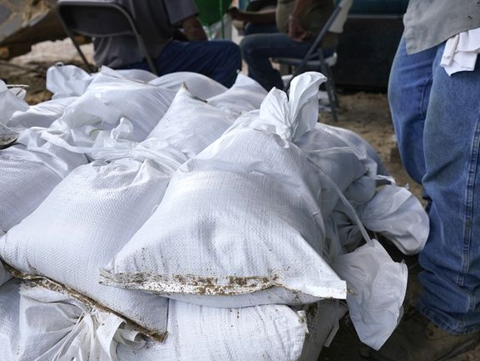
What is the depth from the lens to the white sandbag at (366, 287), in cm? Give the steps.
Edges: (350, 252), (379, 348)
Physical size across the line of sight ≈ 21.1 cm
Size in pixels = √((379 − 350)² + (348 − 252)²) = 100 px
Focal length ≈ 440 px
Distance from the camera = focal length × physical size / size in pixels = 440 × 21.1 / 100 = 92.8 cm
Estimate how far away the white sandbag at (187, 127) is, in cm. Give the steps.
Edges: (216, 107), (173, 168)
Physical size across the line of sight ≈ 21.5 cm
Size in pixels = √((216 − 173)² + (168 − 107)²) = 75 px
Distance from the camera = focal length × physical size / size in pixels = 440 × 21.5 / 75 = 126.1 cm
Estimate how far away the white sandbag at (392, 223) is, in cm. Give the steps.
Edges: (367, 203), (425, 243)
Physical size across the line of sight ≈ 20.4 cm
Size in pixels = √((425 − 367)² + (243 − 203)²) = 70 px
Distance from the camera = focal length × physical size / size in pixels = 440 × 20.4 / 70 = 128.2 cm
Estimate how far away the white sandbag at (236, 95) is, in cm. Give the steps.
Edges: (207, 101), (266, 92)
Physical size across the line of sight ≈ 22.6 cm
Size in pixels = √((266 − 207)² + (101 − 92)²) = 60 px
Distance from the camera = focal length × physical size / size in pixels = 440 × 22.6 / 60 = 165.7 cm
